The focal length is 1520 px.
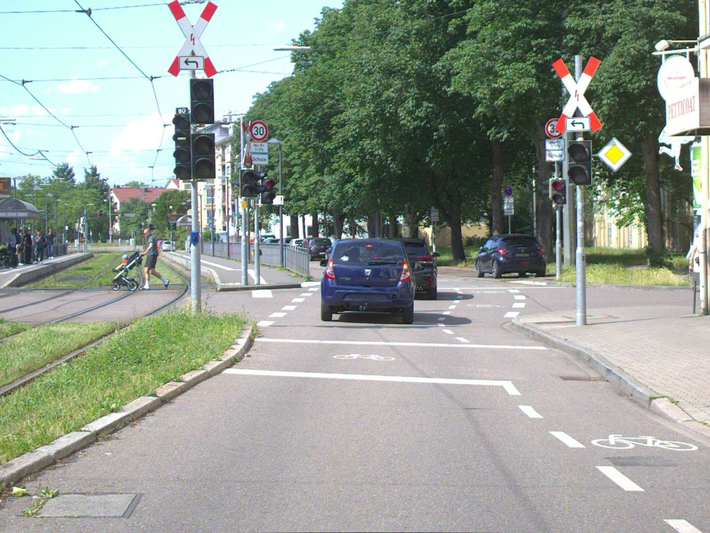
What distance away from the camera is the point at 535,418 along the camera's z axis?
13.2m

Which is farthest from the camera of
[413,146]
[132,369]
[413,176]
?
[413,176]

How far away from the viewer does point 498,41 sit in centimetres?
4562

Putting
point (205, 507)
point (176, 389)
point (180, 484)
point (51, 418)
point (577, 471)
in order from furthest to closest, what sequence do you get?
point (176, 389), point (51, 418), point (577, 471), point (180, 484), point (205, 507)

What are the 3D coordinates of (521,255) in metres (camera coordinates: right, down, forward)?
(5.42, -0.36, 49.43)

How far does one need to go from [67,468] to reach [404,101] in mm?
48483

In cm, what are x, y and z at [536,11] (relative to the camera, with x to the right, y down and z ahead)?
(542, -756, 4537)

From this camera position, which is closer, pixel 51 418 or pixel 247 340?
pixel 51 418

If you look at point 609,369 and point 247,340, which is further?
point 247,340

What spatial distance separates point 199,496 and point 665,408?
22.2 feet

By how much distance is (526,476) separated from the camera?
994 centimetres

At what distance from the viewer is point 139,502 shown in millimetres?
8558

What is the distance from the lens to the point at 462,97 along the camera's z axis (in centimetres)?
5641

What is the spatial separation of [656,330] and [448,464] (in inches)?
526

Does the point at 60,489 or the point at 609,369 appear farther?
the point at 609,369

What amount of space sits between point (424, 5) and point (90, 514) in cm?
4894

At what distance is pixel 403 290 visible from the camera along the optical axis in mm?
27028

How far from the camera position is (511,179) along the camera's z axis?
216 feet

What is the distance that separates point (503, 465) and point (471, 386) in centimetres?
554

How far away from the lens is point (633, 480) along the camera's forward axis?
9.84 metres

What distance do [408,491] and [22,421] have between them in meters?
3.95

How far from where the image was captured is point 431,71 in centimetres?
5380

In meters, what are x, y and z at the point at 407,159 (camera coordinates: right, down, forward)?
(2.30, -4.69, 67.20)
